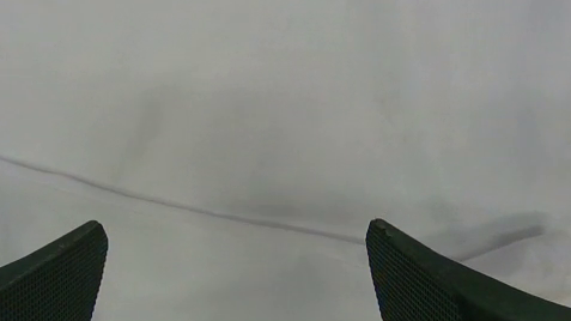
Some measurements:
Prompt: Is the white cloth seen at column 271, row 65 located on the left relative to the gripper in this image?
A. No
B. Yes
Response: A

Prompt: What is the depth gap between the gripper fingertips and the white cloth seen at column 271, row 65, along the approach direction only?
A. 0.030 m
B. 0.094 m
C. 0.053 m
Response: B

